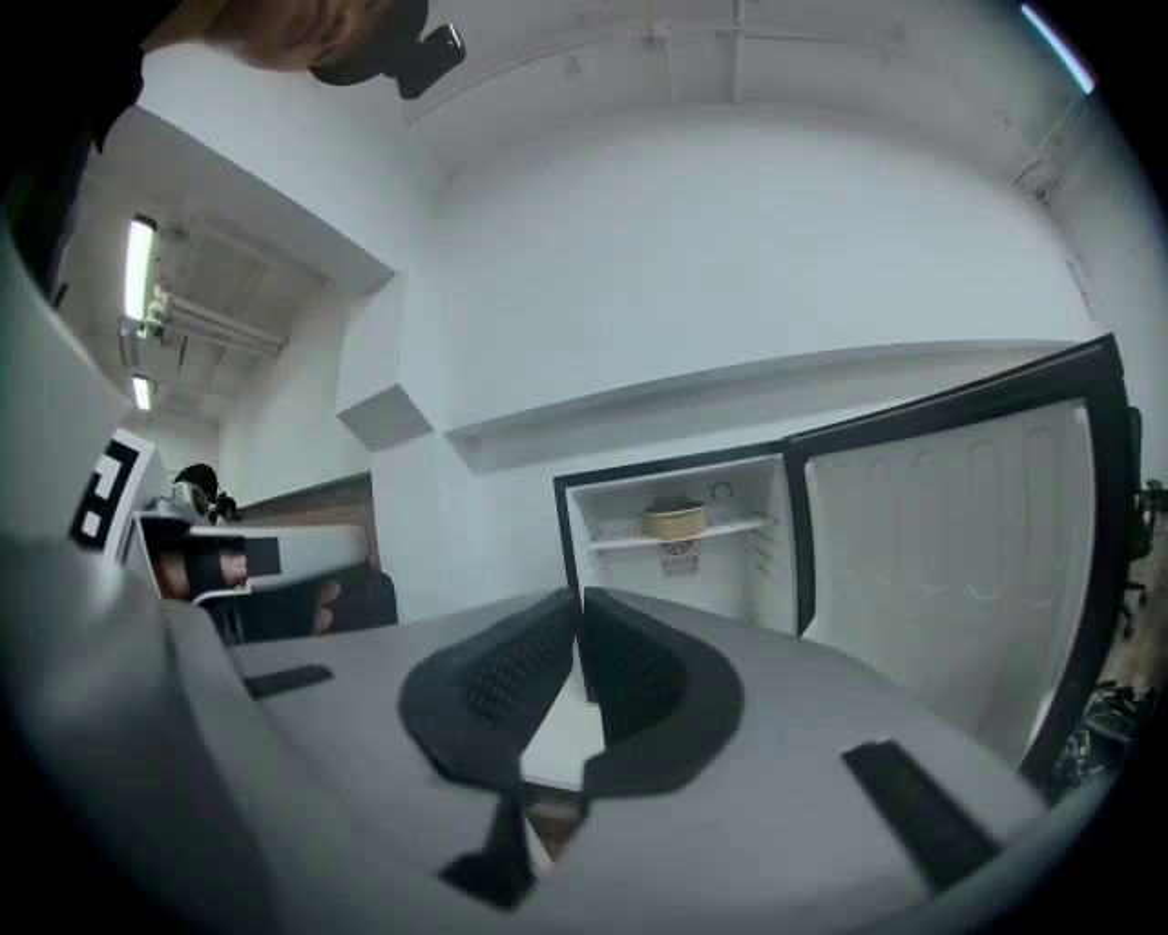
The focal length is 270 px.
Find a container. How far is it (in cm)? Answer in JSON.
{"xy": [676, 519], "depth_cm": 46.8}
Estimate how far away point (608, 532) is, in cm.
63.4
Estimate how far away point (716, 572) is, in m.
0.590
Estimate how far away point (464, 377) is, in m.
0.900
